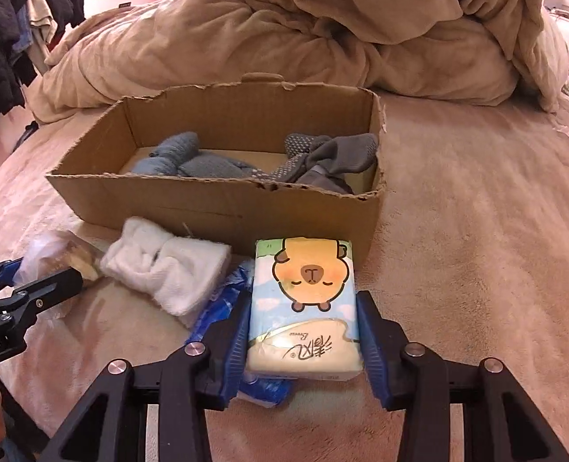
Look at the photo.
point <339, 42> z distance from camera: 31.3 cm.
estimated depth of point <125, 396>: 5.5 cm.
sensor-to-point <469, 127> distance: 27.4 cm.
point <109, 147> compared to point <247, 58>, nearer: Point <109, 147>.
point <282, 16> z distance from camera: 29.3 cm.
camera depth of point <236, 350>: 8.3 cm.
